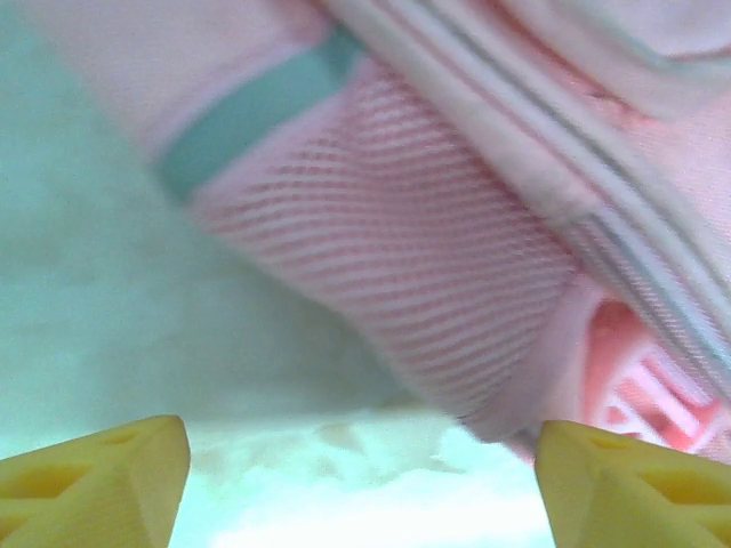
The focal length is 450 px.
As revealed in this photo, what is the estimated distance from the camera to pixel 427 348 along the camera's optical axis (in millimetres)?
90

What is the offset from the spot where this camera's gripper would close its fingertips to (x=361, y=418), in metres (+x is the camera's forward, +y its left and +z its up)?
(0.034, 0.000, -0.006)

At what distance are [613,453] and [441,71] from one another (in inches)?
2.91

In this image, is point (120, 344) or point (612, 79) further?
point (120, 344)

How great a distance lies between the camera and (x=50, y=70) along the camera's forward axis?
11.8cm

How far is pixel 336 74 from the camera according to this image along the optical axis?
86 mm

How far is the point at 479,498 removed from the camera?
0.13 m

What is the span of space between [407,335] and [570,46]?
63 millimetres

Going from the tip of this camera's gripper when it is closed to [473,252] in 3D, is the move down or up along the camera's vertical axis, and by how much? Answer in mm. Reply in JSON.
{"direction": "up", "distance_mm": 39}

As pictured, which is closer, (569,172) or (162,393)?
(569,172)

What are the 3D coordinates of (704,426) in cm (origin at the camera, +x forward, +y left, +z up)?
(10.7, -8.3, -3.6)

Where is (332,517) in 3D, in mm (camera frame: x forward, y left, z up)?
(127, 7, -69)

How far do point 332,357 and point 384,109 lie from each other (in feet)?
0.23

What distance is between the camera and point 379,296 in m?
0.09

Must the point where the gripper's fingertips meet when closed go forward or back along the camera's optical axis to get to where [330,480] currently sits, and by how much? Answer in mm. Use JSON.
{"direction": "forward", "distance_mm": 33}

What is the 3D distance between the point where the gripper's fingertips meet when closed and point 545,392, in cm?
4.0

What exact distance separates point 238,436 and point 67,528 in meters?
0.07

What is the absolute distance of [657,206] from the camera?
0.09 metres

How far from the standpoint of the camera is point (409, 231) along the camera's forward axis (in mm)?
90

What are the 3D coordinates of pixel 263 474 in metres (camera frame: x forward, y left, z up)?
(0.125, 0.027, -0.055)

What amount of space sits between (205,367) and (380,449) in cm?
5.5

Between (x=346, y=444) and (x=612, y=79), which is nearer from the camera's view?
(x=612, y=79)

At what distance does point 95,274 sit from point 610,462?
0.12m

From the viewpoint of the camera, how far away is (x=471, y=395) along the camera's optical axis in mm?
93

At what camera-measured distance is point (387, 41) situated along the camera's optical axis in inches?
3.30
